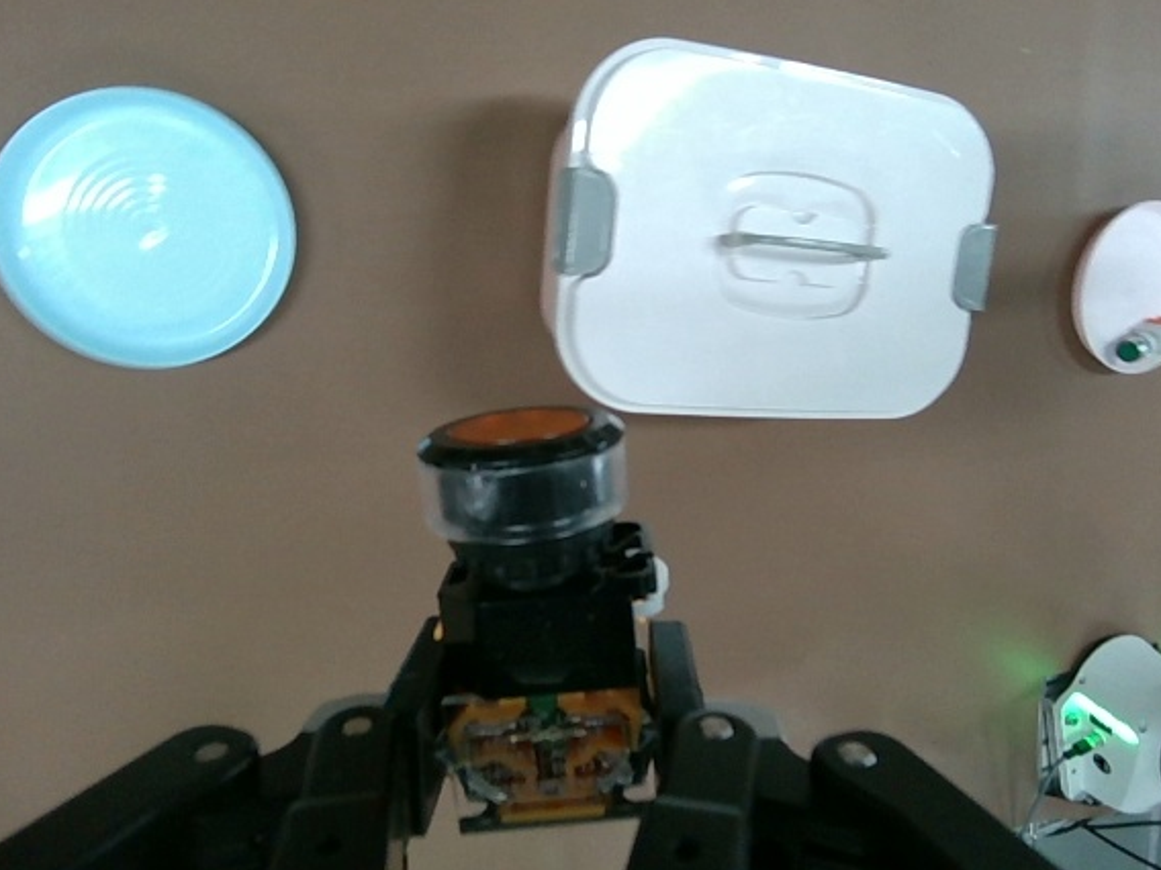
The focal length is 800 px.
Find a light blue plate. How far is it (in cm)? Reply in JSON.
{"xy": [140, 233], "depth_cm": 54.4}
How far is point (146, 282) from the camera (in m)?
0.551
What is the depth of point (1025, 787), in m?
0.958
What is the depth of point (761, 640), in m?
0.785
